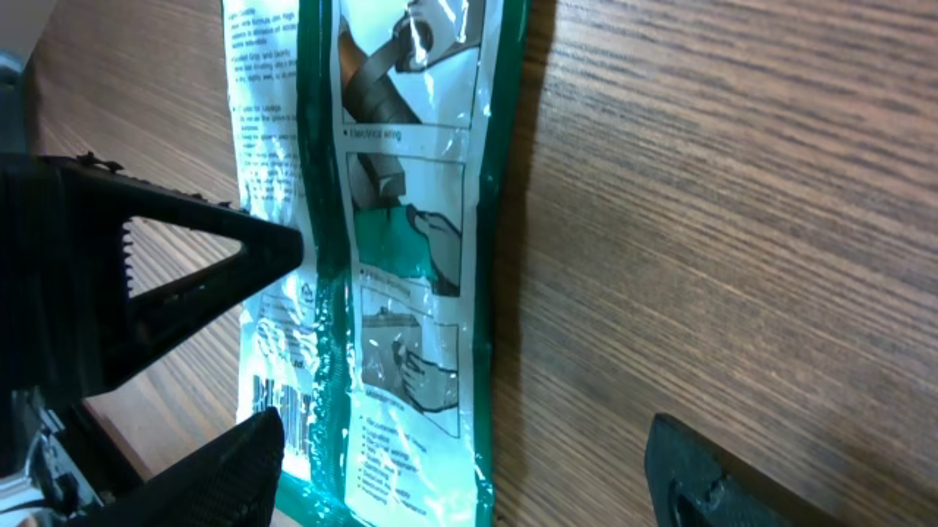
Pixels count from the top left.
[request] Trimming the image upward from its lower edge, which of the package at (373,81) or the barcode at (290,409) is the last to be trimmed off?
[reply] the package
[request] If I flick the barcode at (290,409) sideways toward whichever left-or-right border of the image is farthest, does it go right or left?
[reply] right
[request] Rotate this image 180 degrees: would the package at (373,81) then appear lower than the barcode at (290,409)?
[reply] yes
